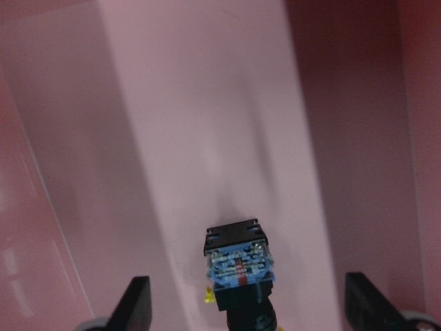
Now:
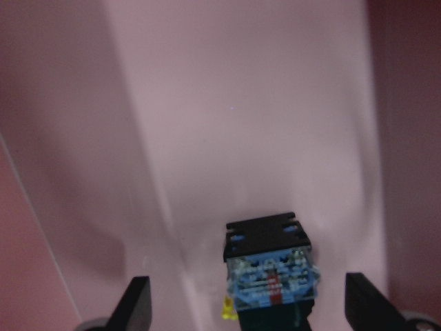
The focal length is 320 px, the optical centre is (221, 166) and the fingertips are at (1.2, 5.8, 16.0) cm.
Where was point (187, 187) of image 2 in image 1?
[177, 203]
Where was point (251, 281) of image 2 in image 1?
[223, 268]
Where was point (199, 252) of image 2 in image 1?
[186, 252]
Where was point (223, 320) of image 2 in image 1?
[205, 304]
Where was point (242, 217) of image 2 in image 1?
[218, 224]
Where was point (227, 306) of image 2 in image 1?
[208, 293]
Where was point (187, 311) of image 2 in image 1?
[178, 300]
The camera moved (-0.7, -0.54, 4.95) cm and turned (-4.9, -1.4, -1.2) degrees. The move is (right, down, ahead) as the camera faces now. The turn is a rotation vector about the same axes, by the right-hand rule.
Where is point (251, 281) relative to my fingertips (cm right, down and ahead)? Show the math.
Match in image 1: (223, 268)
Lens distortion: small
Corrected for the turn = (223, 268) rotated by (4.9, 1.4, 1.2) degrees = (229, 239)
Parallax in y = 239 − 281 = -42 px
Pixels from centre = 239 − 166 = 73 px
Depth = (focal length × move down − pixels from centre × move ahead) / parallax = (320 × (-0.54) − 73 × 4.95) / (-42) = (-172.8 − 361.35) / (-42) = -534.15 / (-42) = 12.7 cm
Right of the camera = (x − centre x) × depth / focal length = (251 − 221) × 12.7 / 320 = 1.2 cm
Down from the camera = (y − centre y) × depth / focal length = (281 − 166) × 12.7 / 320 = 4.6 cm
From the fingertips = (right, down, depth) − fingertips = (1.2, 4.6, 12.7) − (1.2, 5.8, 16.0) = (0.0, -1.2, -3.3) cm
Would closing now pinch that exact spot? maybe
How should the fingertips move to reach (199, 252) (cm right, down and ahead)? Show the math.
Match in image 1: (186, 252)
Lens distortion: small
Corrected for the turn = (186, 252) rotated by (4.9, 1.4, 1.2) degrees = (193, 222)
Parallax in y = 222 − 252 = -30 px
Pixels from centre = 222 − 166 = 56 px
Depth = (focal length × move down − pixels from centre × move ahead) / parallax = (320 × (-0.54) − 56 × 4.95) / (-30) = (-172.8 − 277.2) / (-30) = -450 / (-30) = 15.0 cm
Right of the camera = (x − centre x) × depth / focal length = (199 − 221) × 15.0 / 320 = -1.0 cm
Down from the camera = (y − centre y) × depth / focal length = (252 − 166) × 15.0 / 320 = 4.0 cm
From the fingertips = (right, down, depth) − fingertips = (-1.0, 4.0, 15.0) − (1.2, 5.8, 16.0) = (-2.2, -1.8, -1.0) cm
Would closing now pinch that exact spot? no
